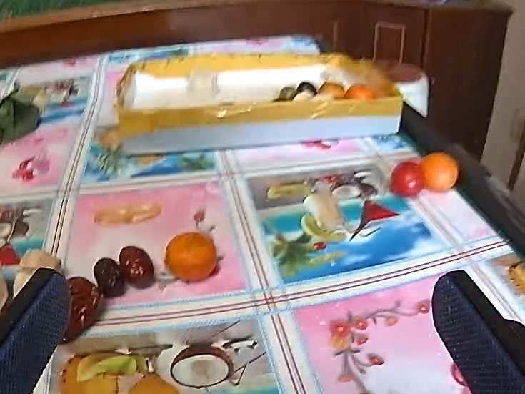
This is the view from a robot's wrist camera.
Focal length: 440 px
Question: Grasp planning: width of the orange at pixel (191, 252)?
(A) 51 millimeters
(B) 34 millimeters
Answer: (B)

Question: For this image, determine the depth of the red fruit at pixel (406, 181).
(A) 343 millimeters
(B) 93 millimeters
(C) 144 millimeters
(D) 222 millimeters
Answer: (A)

Question: What depth does the camera see the yellow-rimmed white box at?
(A) 303 millimeters
(B) 559 millimeters
(C) 164 millimeters
Answer: (B)

